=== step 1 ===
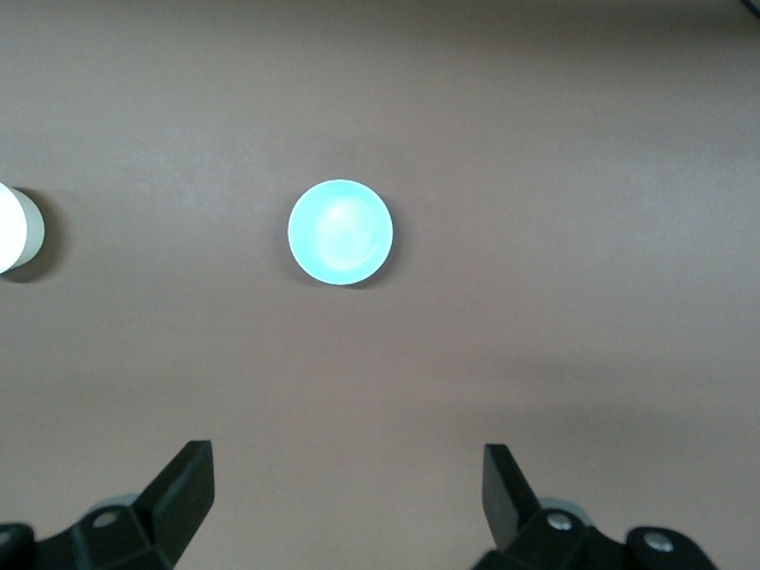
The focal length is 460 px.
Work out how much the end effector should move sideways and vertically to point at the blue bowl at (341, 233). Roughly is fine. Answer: 36 mm left, 78 mm up
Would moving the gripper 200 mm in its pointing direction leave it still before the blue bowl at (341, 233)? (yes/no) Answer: yes
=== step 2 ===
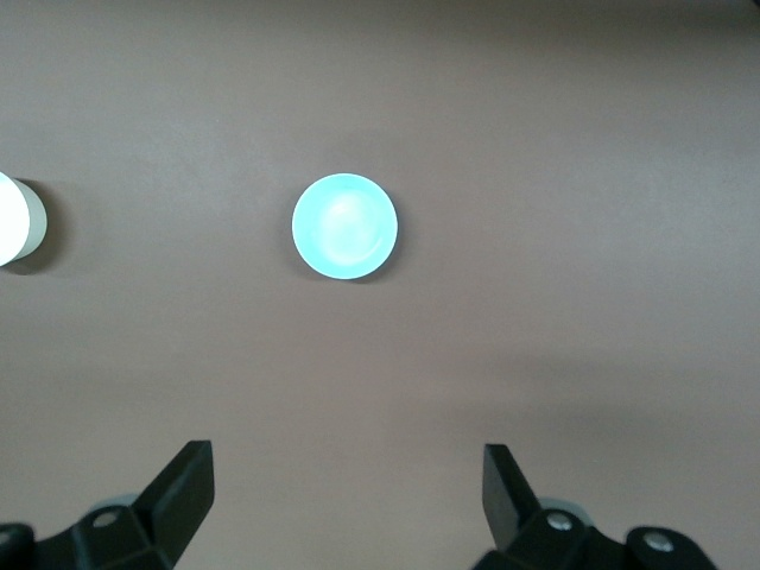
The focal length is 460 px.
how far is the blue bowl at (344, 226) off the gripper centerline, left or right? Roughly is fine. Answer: 31 mm left
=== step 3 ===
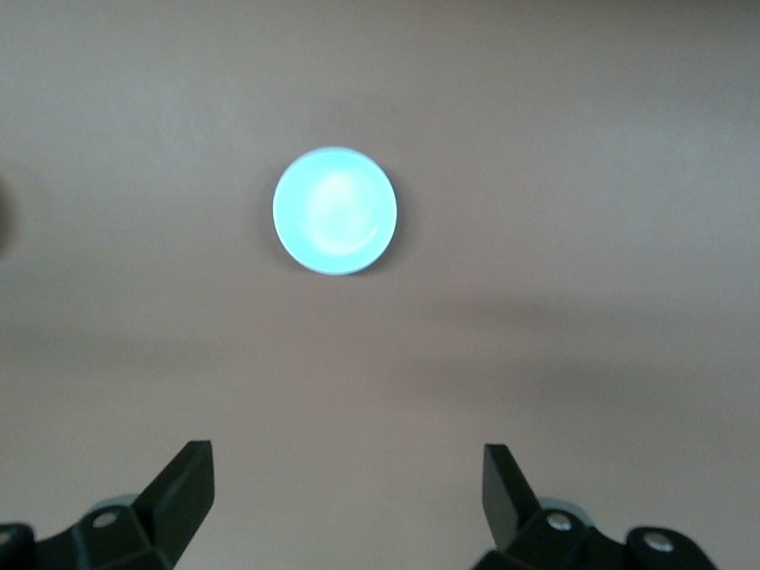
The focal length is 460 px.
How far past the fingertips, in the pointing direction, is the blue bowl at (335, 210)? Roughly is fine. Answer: approx. 328 mm
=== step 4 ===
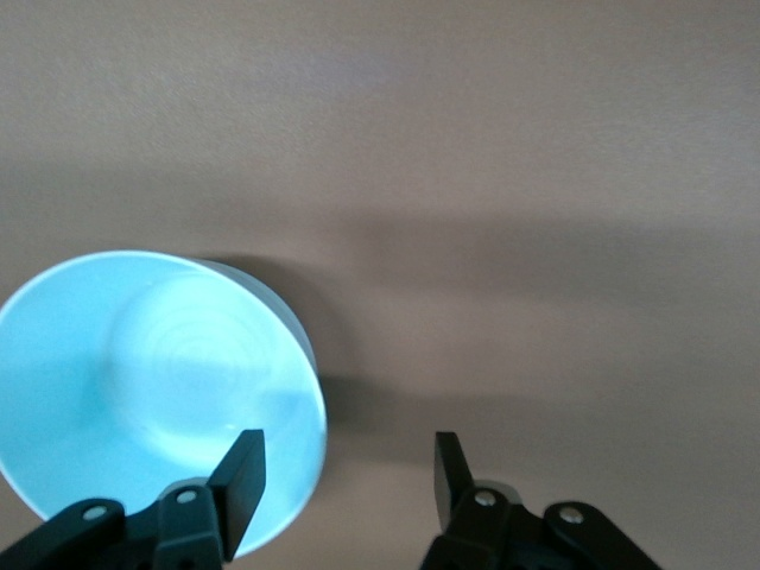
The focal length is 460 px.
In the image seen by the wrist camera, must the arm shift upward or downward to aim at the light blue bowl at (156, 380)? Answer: up
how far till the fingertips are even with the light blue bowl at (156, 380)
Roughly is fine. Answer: approx. 33 mm
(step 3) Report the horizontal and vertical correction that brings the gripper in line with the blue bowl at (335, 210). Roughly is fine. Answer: 35 mm left, 101 mm up
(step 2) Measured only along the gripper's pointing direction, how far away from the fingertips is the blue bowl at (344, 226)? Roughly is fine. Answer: approx. 407 mm
